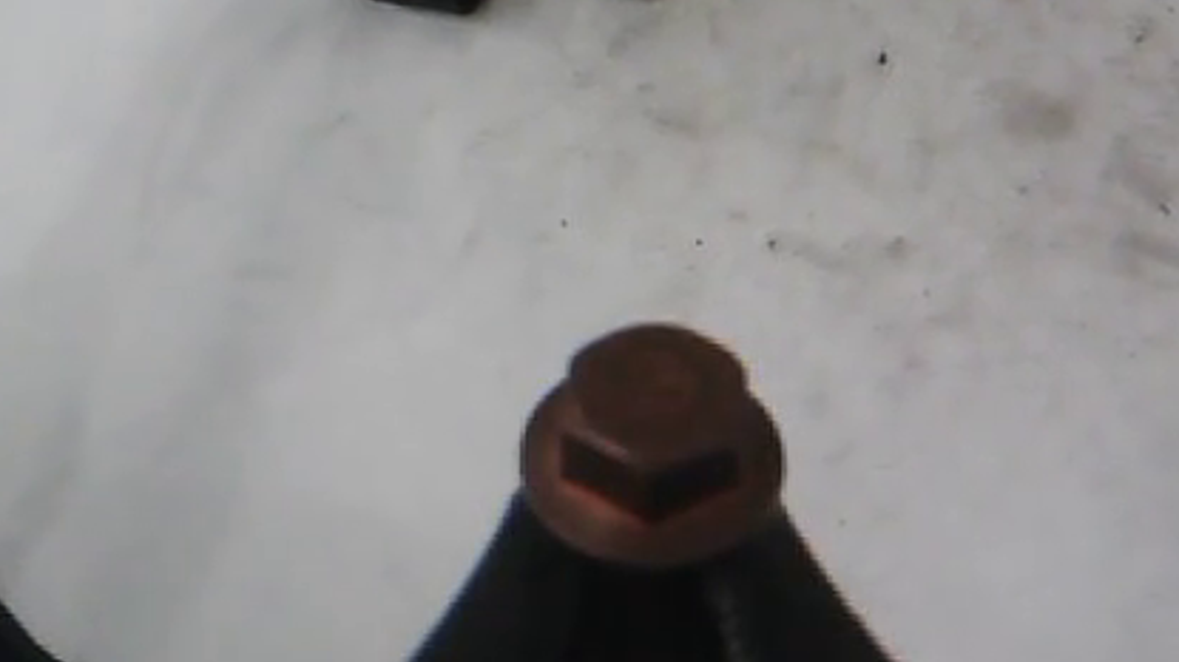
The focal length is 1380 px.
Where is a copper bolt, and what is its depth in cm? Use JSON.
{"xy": [652, 450], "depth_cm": 10.0}
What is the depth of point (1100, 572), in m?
0.31
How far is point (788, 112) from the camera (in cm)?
36.2
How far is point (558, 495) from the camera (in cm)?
10.7
